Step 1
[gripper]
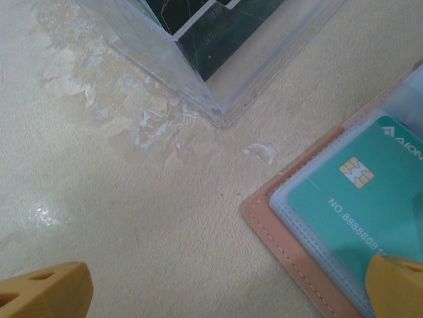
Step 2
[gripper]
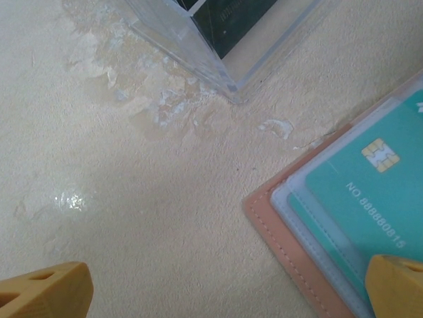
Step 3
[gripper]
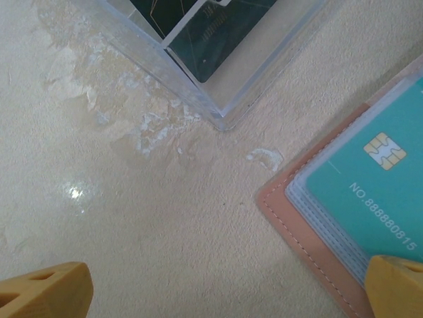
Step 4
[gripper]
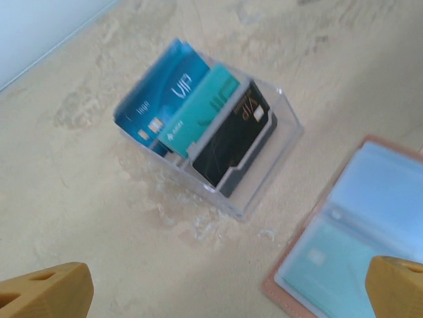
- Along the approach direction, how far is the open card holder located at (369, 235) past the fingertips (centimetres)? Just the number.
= 9.2
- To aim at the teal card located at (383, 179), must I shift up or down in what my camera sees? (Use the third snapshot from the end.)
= up
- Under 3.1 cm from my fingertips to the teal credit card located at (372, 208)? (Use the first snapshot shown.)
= no
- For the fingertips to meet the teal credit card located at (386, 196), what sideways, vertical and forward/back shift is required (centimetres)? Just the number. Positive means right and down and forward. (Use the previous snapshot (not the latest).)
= 5.4, -2.3, 1.1
